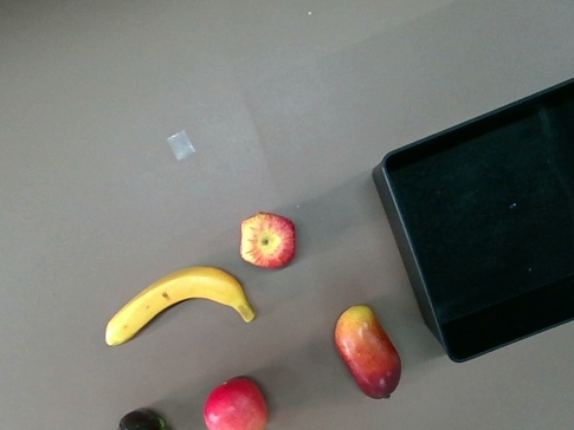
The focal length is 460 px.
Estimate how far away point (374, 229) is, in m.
0.574
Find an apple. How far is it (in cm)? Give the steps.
Position in the image: (269, 240)
Endpoints: (240, 240), (295, 240)
Size in pixels = 295 - 240 = 55 px
Actual size ≈ 6.1 cm
Depth = focal length · actual size / size in pixels = 460 · 6.1 / 55 = 51.0 cm
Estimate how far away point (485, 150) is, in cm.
55.6
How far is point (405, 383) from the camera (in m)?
0.606
